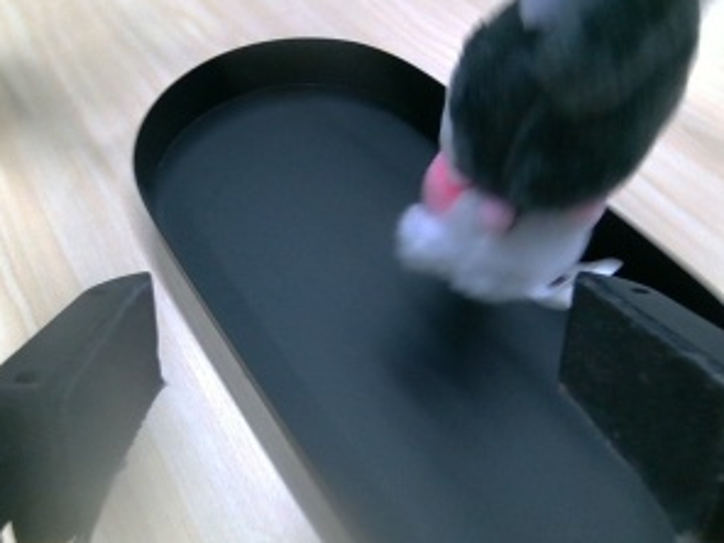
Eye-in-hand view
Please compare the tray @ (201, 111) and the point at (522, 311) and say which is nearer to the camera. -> the point at (522, 311)
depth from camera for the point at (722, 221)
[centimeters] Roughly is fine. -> 27 cm
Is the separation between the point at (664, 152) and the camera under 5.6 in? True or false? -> false
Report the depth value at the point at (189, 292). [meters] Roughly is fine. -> 0.22 m
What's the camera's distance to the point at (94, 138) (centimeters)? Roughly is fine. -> 28 cm
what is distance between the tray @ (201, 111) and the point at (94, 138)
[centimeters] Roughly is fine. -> 6 cm
